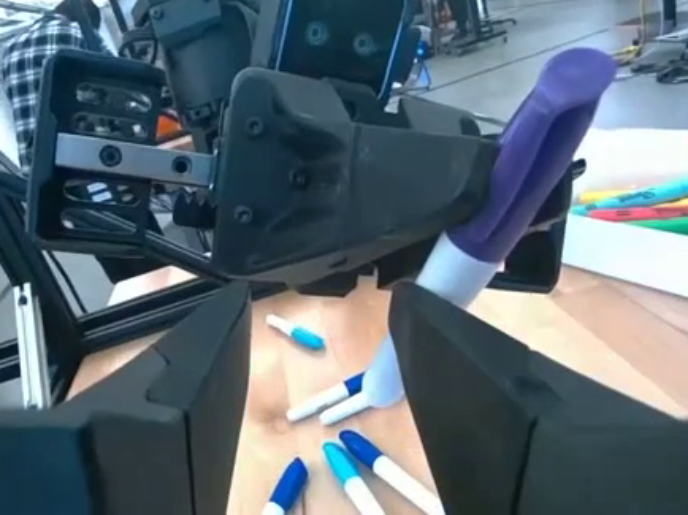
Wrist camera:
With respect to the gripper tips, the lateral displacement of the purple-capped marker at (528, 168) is 3.3cm to the right.
